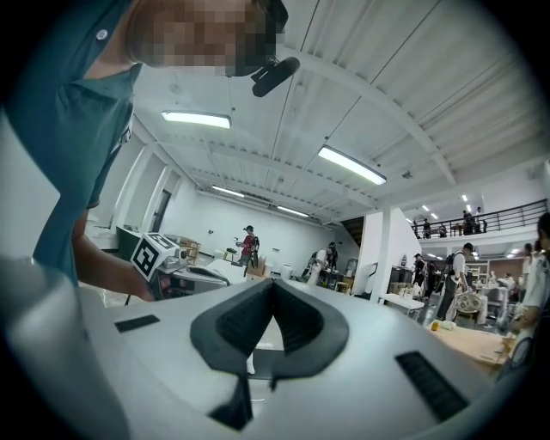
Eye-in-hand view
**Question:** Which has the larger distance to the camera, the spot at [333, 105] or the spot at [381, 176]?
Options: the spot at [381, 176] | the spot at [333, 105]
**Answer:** the spot at [381, 176]

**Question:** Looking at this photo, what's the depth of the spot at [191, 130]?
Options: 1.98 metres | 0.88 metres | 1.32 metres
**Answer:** 1.98 metres

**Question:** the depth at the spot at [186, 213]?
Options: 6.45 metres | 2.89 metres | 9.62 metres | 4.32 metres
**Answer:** 4.32 metres

